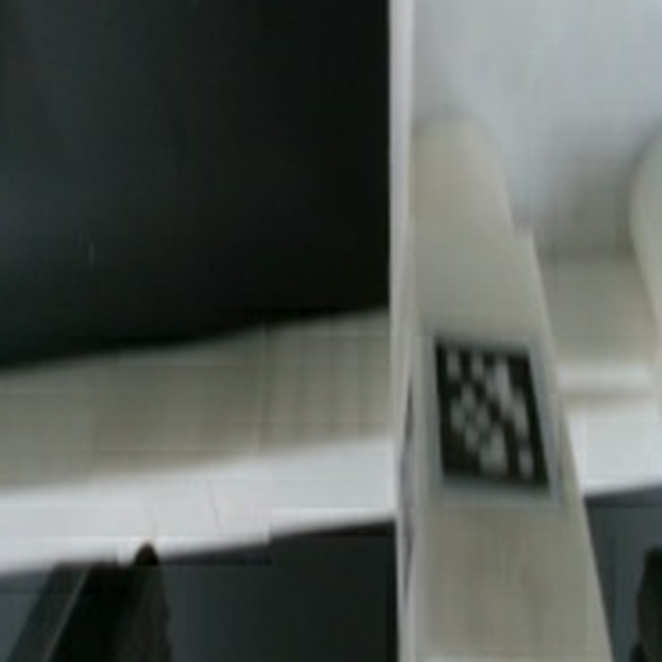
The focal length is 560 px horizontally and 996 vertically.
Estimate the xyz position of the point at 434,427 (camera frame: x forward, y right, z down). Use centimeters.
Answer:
(11.3, 2.1, 1.1)

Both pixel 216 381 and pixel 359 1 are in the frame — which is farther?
pixel 216 381

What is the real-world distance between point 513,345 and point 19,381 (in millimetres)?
165

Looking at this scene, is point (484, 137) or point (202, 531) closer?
point (484, 137)

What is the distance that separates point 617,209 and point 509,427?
77 mm

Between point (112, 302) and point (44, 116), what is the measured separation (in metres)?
0.039

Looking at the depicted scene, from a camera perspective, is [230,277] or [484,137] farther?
[230,277]

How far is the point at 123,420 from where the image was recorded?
187 millimetres

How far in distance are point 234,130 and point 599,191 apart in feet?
0.349

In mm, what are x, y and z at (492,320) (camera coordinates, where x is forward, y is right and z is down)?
(127, 37, -1)

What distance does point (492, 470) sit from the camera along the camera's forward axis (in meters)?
0.109

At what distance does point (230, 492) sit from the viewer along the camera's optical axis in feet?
0.593

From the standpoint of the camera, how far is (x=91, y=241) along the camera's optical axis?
0.583ft

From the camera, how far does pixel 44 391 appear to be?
19.6 cm

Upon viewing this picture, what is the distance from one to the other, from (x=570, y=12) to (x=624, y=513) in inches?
5.05

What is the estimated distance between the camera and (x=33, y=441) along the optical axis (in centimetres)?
18.9

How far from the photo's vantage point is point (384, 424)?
16.8 cm

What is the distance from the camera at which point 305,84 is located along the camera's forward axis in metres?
0.153

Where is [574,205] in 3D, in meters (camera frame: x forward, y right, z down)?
(0.164, 0.072, -0.021)

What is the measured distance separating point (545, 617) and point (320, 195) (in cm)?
9.6

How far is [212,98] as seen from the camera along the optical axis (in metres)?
0.157
